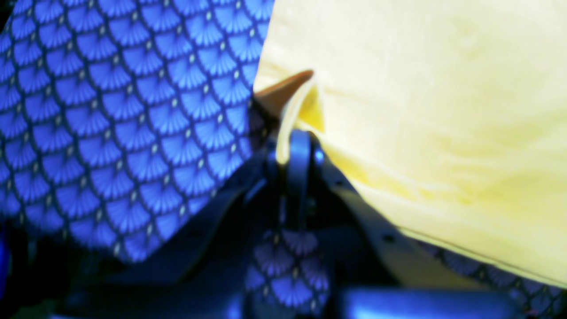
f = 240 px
Prompt: Is point 473,72 at less than 30cm from the camera? Return a boolean.
Response: True

Prompt: how far point 473,72 from point 163,62
I need it in centimeters.
Response: Approximately 25.8cm.

Prompt: distance camera point 557,300
I need it in centimeters.
Response: Roughly 19.6cm from the viewpoint.

Prompt: Tell me how far into the scene point 151,104 sits, measured from the camera. I need it in centimeters.
Response: Depth: 19.4cm.

Prompt: What distance separates point 259,20 from the camera? I need it in centimeters.
Response: Roughly 20.9cm from the viewpoint.

Prompt: Can you tell how far point 456,196 is from the camera? I need it in centimeters.
Response: 18.8cm or so.

Prompt: How far from the camera would you say point 456,21 is? I need it in centimeters.
Response: About 20.5cm.

Prompt: Measure the straight-line distance from point 151,104 to point 456,21. I need it in centimeters.
Response: My estimate is 26.6cm.

